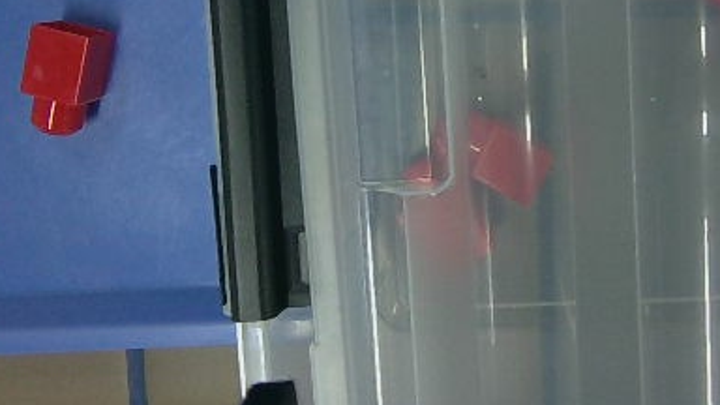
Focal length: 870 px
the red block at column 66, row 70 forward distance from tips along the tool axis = 29.8 cm
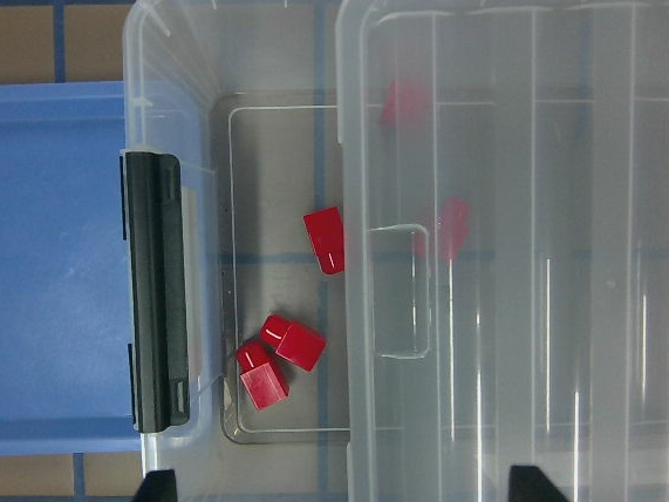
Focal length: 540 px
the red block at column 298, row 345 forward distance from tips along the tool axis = 32.1 cm
